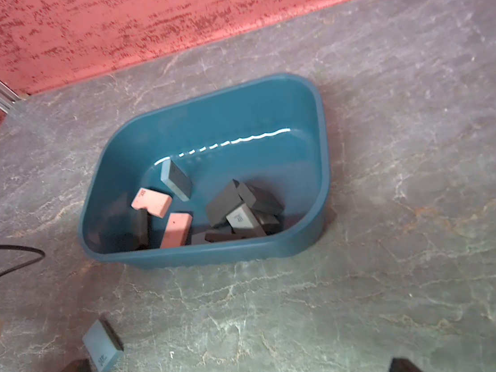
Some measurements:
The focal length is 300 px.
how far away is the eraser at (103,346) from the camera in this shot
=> Roughly 29.4 cm.
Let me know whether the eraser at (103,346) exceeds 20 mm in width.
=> Yes
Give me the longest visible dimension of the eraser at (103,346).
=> around 4.6 cm
